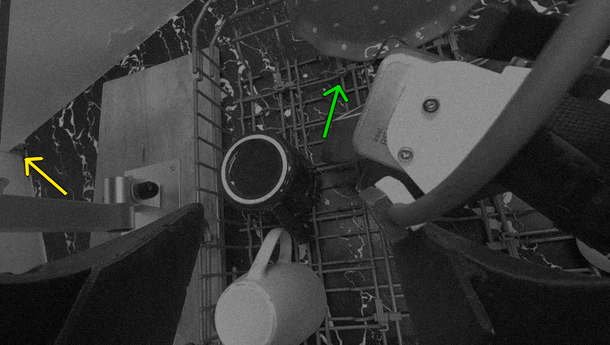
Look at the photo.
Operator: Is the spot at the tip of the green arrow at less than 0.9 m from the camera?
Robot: yes
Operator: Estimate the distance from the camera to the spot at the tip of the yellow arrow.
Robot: ~0.572 m
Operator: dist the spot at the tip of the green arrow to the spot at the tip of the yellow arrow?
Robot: ~0.591 m
